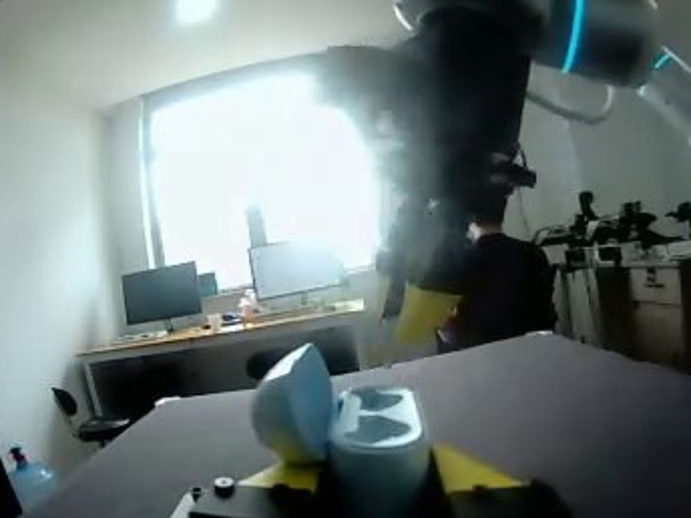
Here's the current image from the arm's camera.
Which one is more distant from the lens: the surface at <256, 330> or the open case seen at <378, 448>?
=> The surface at <256, 330>, I'd say.
From the camera, how far is the surface at <461, 79>?
=> 0.19 m or so.
Is the surface at <97, 25> nearer the camera than the surface at <221, 53> is? (Y/N)
=> Y
How far is the open case seen at <378, 448> located from the surface at <221, 53>?
=> ~2.89 m
Pick the nearer of the surface at <348, 245> and the surface at <111, 496>.
=> The surface at <111, 496>, I think.
